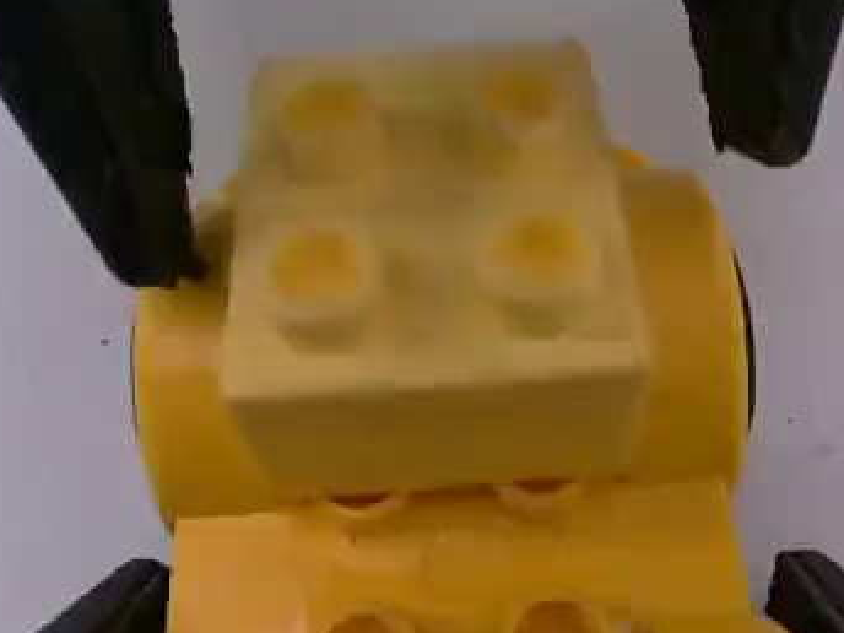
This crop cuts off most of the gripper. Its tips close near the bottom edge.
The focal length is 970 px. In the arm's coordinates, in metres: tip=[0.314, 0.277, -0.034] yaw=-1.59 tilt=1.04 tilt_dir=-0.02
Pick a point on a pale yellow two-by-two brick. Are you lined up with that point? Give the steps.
Pale yellow two-by-two brick: pixel (437, 207)
Where the gripper would land if lowered vertically: (483, 612)
Offset right in the picture: about -0.003 m
Offset up in the picture: about 0.025 m
Picture right, in the arm's axes = (cos(yaw), sin(yaw)) = (cos(-1.59), sin(-1.59)) = (-0.019, -1.000)
Picture up, in the arm's axes = (-sin(yaw), cos(yaw)) = (1.000, -0.019)
Move = offset right * picture right + offset up * picture up = -0.003 * (-0.019, -1.000) + 0.025 * (1.000, -0.019) = (0.025, 0.003) m
Goal = tip + move = (0.314, 0.277) + (0.025, 0.003) = (0.339, 0.280) m
Distance to move = sqrt(0.025^2 + 0.003^2) = 0.025 m
Lined up (within 0.02 m)? 0.025 >= 0.02, so no
